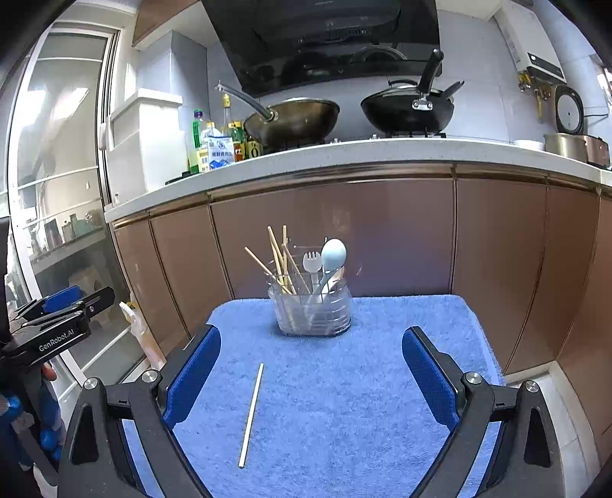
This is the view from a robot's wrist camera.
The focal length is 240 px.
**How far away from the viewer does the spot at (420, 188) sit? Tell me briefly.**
About 41.6 cm.

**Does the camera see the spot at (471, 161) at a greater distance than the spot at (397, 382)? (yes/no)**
yes

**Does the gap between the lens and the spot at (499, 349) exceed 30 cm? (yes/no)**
yes

